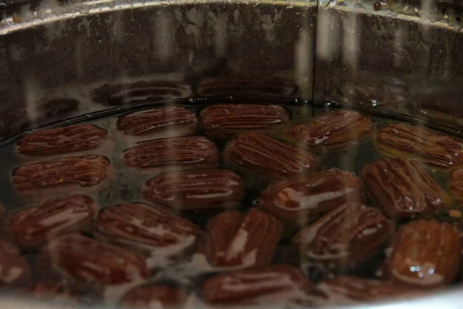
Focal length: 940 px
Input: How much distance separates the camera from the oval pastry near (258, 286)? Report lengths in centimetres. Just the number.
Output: 57.9
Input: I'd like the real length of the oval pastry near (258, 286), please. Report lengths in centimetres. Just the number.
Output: 6.8
